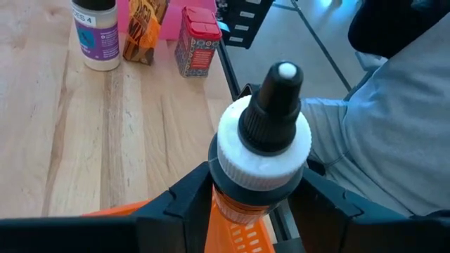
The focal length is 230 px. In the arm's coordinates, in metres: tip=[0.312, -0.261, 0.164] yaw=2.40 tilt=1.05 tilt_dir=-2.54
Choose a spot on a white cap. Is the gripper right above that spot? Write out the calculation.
White cap: at (232, 169)
Going straight down, the gripper lands at: (247, 168)
Error right in the picture ≈ -0.019 m
Error up in the picture ≈ -0.016 m
Picture right, in the arm's axes = (cos(yaw), sin(yaw)) = (cos(2.40), sin(2.40)) = (-0.737, 0.675)
Picture up, in the arm's axes = (-sin(yaw), cos(yaw)) = (-0.675, -0.737)
Move = error right × picture right + error up × picture up = -0.019 × (-0.737, 0.675) + (-0.016) × (-0.675, -0.737) = (0.025, -0.001) m
Goal = tip + move = (0.312, -0.261) + (0.025, -0.001) = (0.337, -0.262) m
Length of the move = √(0.025² + (-0.001)²) = 0.025 m
Lined up (within 0.02 m)? 0.025 ≥ 0.02, so no
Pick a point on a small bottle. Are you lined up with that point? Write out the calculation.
Small bottle: at (261, 137)
Going straight down, the gripper lands at: (247, 168)
Error right in the picture ≈ -0.015 m (as if seen from straight overhead; perspective puts the point's pixel right of the landing spot)
Error up in the picture ≈ -0.013 m (as if seen from straight overhead; perspective puts the point's pixel above the landing spot)
Picture right, in the arm's axes = (cos(yaw), sin(yaw)) = (cos(2.40), sin(2.40)) = (-0.737, 0.675)
Picture up, in the arm's axes = (-sin(yaw), cos(yaw)) = (-0.675, -0.737)
Move = error right × picture right + error up × picture up = -0.015 × (-0.737, 0.675) + (-0.013) × (-0.675, -0.737) = (0.020, -0.001) m
Goal = tip + move = (0.312, -0.261) + (0.020, -0.001) = (0.332, -0.262) m
Length of the move = √(0.020² + (-0.001)²) = 0.02002 m
Lined up (within 0.02 m)? 0.02002 ≥ 0.02, so no
